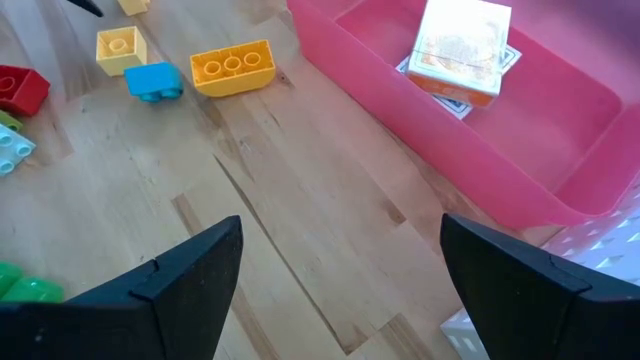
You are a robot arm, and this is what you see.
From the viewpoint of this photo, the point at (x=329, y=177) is 10 inches away.
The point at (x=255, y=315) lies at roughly 8 inches from the camera.
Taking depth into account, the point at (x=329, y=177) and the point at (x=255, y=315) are 4 inches apart.
